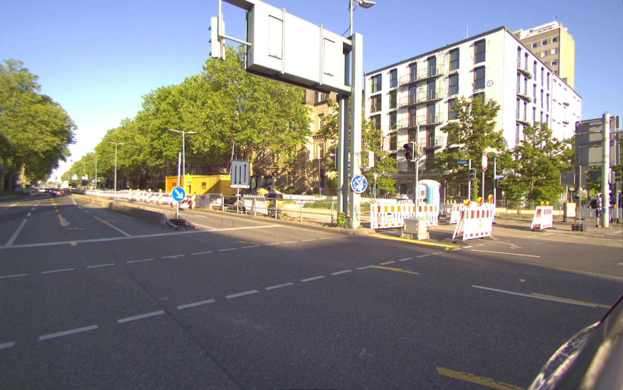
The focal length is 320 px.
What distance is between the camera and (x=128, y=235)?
1066 cm

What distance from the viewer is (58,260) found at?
6994 millimetres

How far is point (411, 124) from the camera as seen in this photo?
40705 millimetres

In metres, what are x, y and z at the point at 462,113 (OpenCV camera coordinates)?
(14.76, -7.08, 30.66)

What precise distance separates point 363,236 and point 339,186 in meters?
2.52

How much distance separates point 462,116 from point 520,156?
7610 mm

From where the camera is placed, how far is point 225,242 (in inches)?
362

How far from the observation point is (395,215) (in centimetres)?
2075

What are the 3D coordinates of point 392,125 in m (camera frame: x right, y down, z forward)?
(10.82, -8.00, 40.72)

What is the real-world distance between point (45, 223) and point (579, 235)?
22039 mm

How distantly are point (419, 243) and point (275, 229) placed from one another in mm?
5309

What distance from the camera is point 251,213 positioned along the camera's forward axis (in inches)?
693

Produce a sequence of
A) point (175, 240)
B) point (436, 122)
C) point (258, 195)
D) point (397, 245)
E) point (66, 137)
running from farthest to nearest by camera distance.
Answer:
point (66, 137)
point (436, 122)
point (258, 195)
point (175, 240)
point (397, 245)

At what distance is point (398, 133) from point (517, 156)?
45.0ft

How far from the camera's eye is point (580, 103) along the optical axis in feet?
180

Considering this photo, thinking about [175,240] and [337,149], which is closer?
[175,240]

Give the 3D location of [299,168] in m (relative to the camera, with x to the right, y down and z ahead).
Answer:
(-1.11, -3.32, 49.15)

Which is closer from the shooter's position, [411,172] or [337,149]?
[337,149]

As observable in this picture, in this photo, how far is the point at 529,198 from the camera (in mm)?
31721

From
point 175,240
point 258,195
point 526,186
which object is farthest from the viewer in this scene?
point 526,186

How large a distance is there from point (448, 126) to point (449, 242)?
31906 millimetres

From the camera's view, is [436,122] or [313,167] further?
[313,167]

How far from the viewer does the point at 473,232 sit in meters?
10.4
